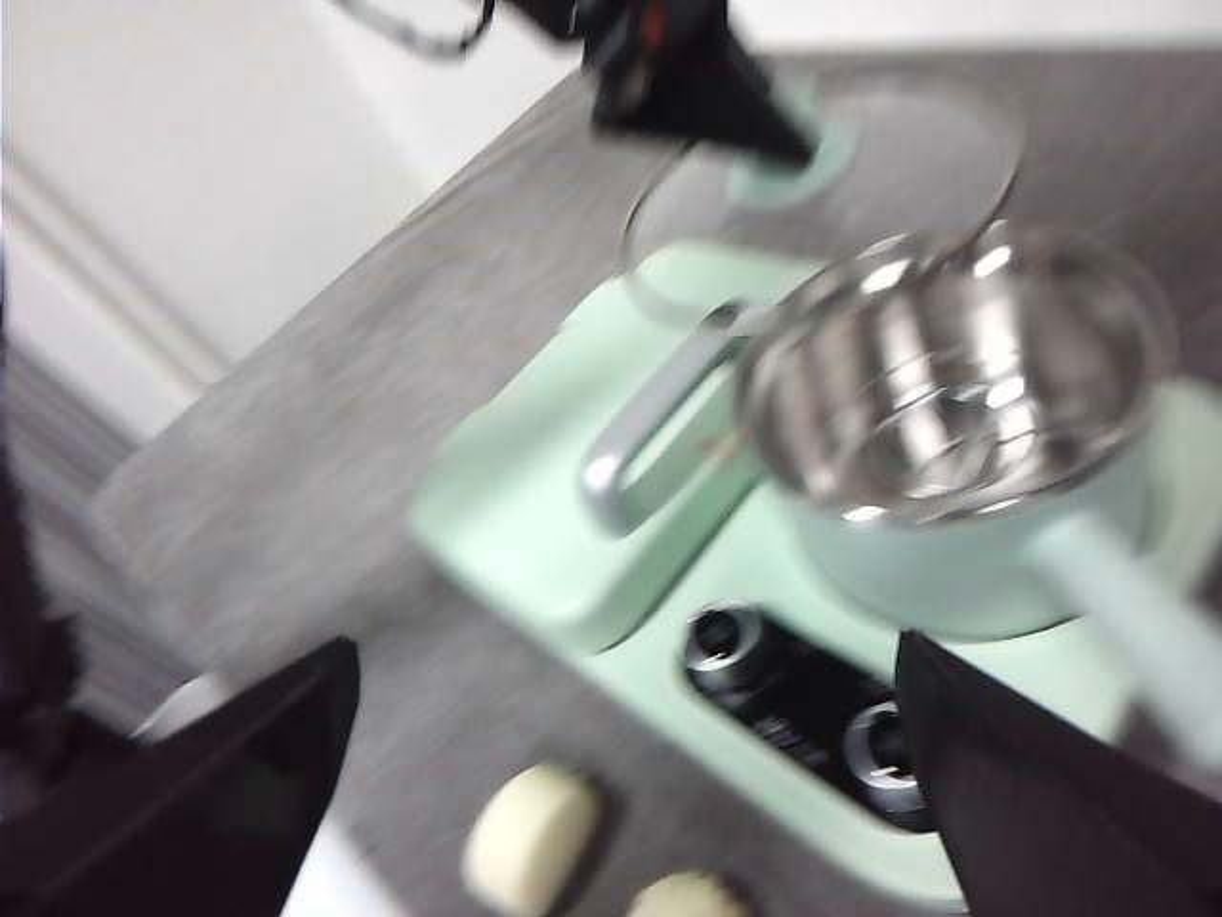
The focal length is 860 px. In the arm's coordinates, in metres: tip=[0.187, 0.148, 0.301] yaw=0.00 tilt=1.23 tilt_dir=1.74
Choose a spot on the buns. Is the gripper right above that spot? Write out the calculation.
Buns: at (535, 831)
Where the gripper would land: below the picture
Gap right in the picture ≈ -0.152 m
Gap up in the picture ≈ 0.097 m
Picture right, in the arm's axes = (cos(yaw), sin(yaw)) = (cos(0.00), sin(0.00)) = (1.000, 0.000)
Picture up, in the arm's axes = (-sin(yaw), cos(yaw)) = (0.000, 1.000)
Move = gap right × picture right + gap up × picture up = -0.152 × (1.000, 0.000) + 0.097 × (0.000, 1.000) = (-0.152, 0.097) m
Goal = tip + move = (0.187, 0.148) + (-0.152, 0.097) = (0.035, 0.245) m
Distance to move = √((-0.152)² + 0.097²) = 0.180 m
Lined up (within 0.02 m)? 0.180 ≥ 0.02, so no
